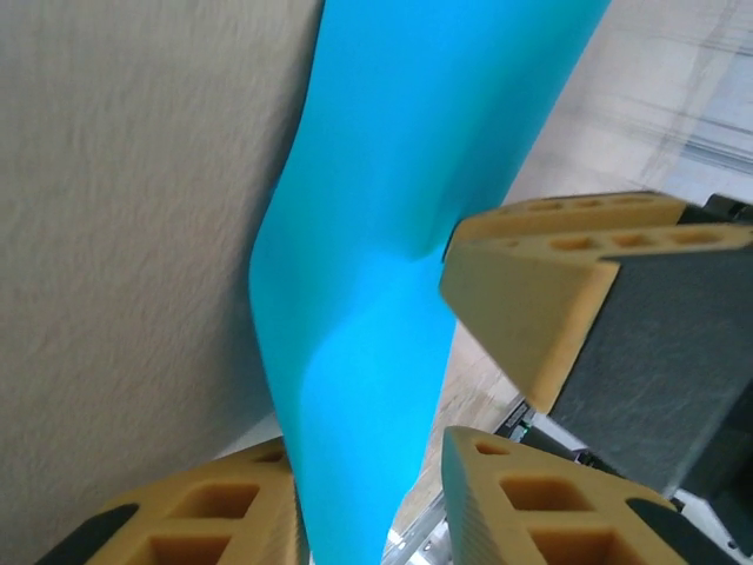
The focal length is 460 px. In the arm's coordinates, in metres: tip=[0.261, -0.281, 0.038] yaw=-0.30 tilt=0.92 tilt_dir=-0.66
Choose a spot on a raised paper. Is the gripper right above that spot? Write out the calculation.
Raised paper: at (377, 234)
Going straight down, the gripper lands at: (314, 400)
Offset right in the image ≈ 0.025 m
Offset up in the image ≈ 0.030 m
Image right, in the arm's axes = (cos(yaw), sin(yaw)) = (cos(-0.30), sin(-0.30)) = (0.955, -0.296)
Image up, in the arm's axes = (-sin(yaw), cos(yaw)) = (0.296, 0.955)
Move = offset right × image right + offset up × image up = 0.025 × (0.955, -0.296) + 0.030 × (0.296, 0.955) = (0.033, 0.021) m
New position = tip + move = (0.261, -0.281) + (0.033, 0.021) = (0.294, -0.260) m
Distance to move = √(0.033² + 0.021²) = 0.039 m
Lined up (within 0.02 m)? 0.039 ≥ 0.02, so no
